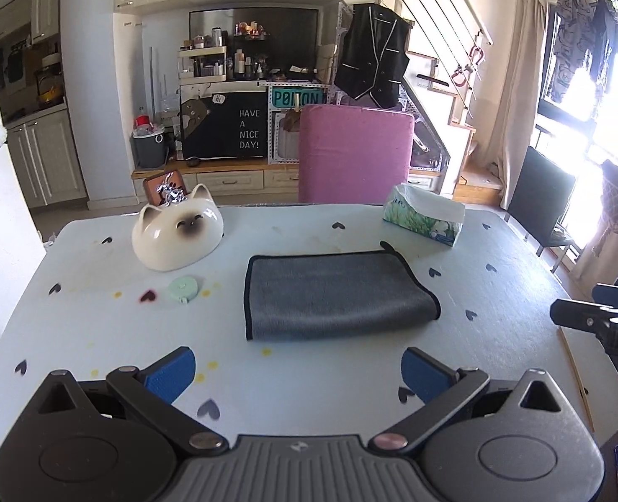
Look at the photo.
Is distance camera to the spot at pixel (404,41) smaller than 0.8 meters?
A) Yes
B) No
B
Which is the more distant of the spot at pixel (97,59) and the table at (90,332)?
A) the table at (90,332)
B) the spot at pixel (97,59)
B
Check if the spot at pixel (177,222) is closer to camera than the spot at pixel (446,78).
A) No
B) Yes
B
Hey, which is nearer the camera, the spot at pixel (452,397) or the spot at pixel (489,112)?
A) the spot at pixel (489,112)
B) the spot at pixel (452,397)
B
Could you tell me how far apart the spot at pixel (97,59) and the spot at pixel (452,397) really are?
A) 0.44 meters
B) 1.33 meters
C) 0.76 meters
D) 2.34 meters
D
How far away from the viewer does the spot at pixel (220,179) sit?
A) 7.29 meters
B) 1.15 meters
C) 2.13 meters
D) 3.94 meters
C
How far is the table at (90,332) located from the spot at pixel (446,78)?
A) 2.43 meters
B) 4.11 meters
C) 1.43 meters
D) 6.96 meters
A
